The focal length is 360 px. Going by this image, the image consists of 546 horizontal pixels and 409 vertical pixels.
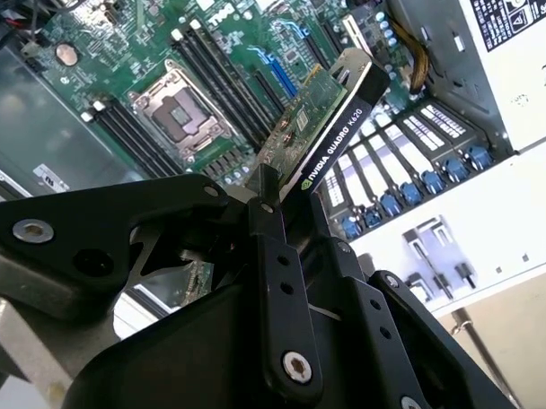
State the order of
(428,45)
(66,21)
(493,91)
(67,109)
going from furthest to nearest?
(67,109) → (66,21) → (428,45) → (493,91)

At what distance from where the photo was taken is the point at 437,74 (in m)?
0.332

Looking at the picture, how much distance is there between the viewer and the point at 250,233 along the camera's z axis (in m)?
0.102

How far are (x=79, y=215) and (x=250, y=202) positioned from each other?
0.179 ft

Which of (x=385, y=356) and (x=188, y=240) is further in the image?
(x=188, y=240)

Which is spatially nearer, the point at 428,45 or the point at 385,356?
the point at 385,356

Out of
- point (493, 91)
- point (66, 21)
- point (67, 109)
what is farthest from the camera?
point (67, 109)

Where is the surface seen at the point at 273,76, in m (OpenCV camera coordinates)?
(0.000, -0.134, 0.371)

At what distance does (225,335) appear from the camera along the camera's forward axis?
0.073 m

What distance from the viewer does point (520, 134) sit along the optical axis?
25.4 centimetres

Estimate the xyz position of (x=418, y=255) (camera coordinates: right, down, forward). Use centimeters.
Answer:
(20.2, 7.0, 49.0)

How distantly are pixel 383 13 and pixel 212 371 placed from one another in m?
0.363

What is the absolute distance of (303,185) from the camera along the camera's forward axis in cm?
14.0

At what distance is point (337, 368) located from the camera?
0.074 metres

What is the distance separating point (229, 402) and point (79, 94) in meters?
0.405

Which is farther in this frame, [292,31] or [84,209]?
[292,31]

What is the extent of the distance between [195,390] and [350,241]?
0.841 ft

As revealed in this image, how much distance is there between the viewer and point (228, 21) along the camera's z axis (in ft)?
1.130

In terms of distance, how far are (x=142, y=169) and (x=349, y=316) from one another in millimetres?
386

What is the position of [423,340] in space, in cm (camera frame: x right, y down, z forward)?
(4.0, 3.6, 9.4)

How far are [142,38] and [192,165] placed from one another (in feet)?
0.470

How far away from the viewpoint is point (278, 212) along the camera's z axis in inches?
4.78

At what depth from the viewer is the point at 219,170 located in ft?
1.394
